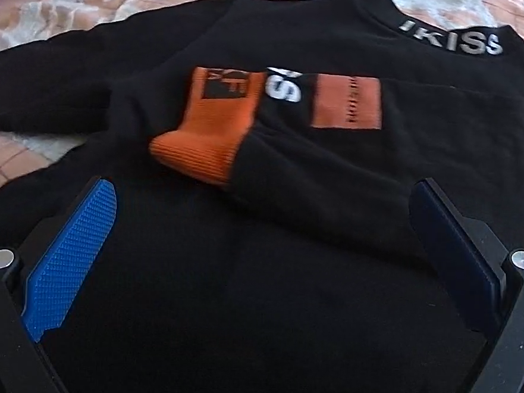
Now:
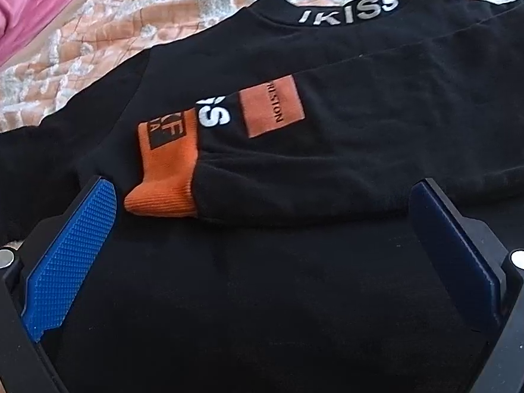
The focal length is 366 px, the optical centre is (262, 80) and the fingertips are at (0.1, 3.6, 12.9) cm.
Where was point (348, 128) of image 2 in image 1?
[419, 157]
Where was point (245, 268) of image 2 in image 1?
[259, 269]
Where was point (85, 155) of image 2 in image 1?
[125, 77]
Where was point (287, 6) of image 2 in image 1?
[392, 8]
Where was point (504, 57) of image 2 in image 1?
out of view
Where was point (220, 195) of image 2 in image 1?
[259, 175]
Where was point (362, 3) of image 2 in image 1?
[468, 35]
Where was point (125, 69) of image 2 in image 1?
[200, 7]
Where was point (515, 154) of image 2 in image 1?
out of view
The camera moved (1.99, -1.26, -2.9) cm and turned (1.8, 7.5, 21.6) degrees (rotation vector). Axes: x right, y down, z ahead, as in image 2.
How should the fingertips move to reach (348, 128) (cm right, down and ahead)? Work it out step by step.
In image 1: (419, 157)
Lens distortion: too large to triangulate
Depth by eye ≈ 23.1 cm
Right of the camera ≈ 5.6 cm
Down from the camera ≈ 3.1 cm
Offset = (right, down, depth) - fingertips = (5.6, 3.1, 23.1) - (0.1, 3.6, 12.9) = (5.5, -0.5, 10.2) cm
Is that point where the fingertips would close? no
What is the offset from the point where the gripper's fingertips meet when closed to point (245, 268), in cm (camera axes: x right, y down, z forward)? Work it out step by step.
In image 1: (259, 269)
Lens distortion: too large to triangulate
Depth by eye ≈ 17.6 cm
Right of the camera ≈ -0.9 cm
Down from the camera ≈ 10.0 cm
Offset = (right, down, depth) - fingertips = (-0.9, 10.0, 17.6) - (0.1, 3.6, 12.9) = (-1.0, 6.4, 4.7) cm
Is that point where the fingertips would close? no
